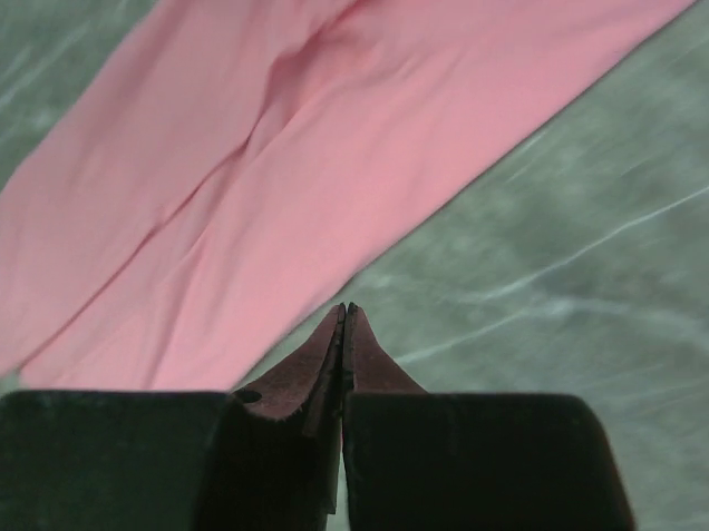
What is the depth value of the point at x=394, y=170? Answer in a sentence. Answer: The camera is separated from the point at x=394, y=170 by 0.275m.
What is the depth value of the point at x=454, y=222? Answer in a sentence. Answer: The camera is separated from the point at x=454, y=222 by 0.279m.
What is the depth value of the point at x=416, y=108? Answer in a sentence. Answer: The camera is separated from the point at x=416, y=108 by 0.264m.
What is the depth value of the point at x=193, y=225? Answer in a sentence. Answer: The camera is separated from the point at x=193, y=225 by 0.312m.
